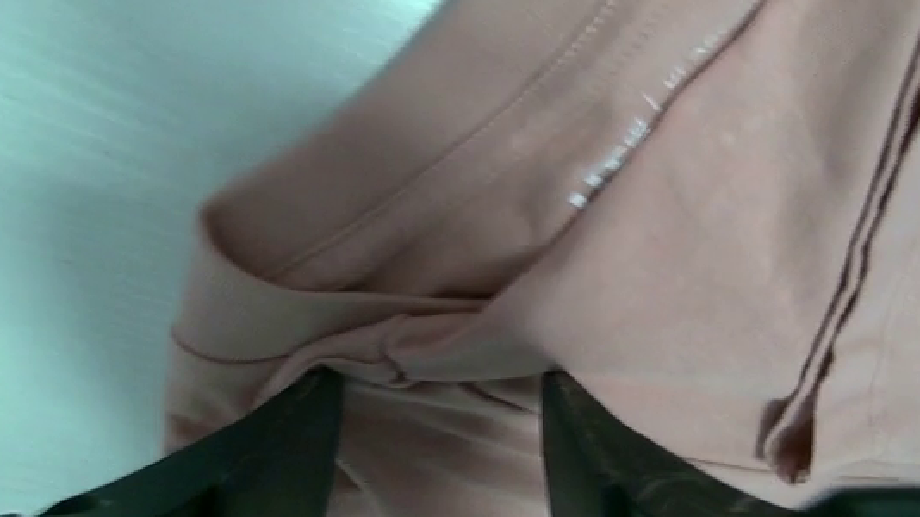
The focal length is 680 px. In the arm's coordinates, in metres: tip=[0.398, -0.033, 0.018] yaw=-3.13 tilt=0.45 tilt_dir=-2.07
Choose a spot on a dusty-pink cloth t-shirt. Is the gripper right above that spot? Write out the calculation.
Dusty-pink cloth t-shirt: at (698, 180)
Going straight down, the gripper lands at: (436, 382)
Offset right in the image ≈ 0.058 m
Offset up in the image ≈ 0.041 m
Image right, in the arm's axes = (cos(yaw), sin(yaw)) = (cos(-3.13), sin(-3.13)) = (-1.000, -0.012)
Image up, in the arm's axes = (-sin(yaw), cos(yaw)) = (0.012, -1.000)
Move = offset right × image right + offset up × image up = 0.058 × (-1.000, -0.012) + 0.041 × (0.012, -1.000) = (-0.058, -0.042) m
Goal = tip + move = (0.398, -0.033) + (-0.058, -0.042) = (0.340, -0.075) m
Length of the move = √((-0.058)² + (-0.042)²) = 0.072 m
Lined up (within 0.02 m)? 0.072 ≥ 0.02, so no
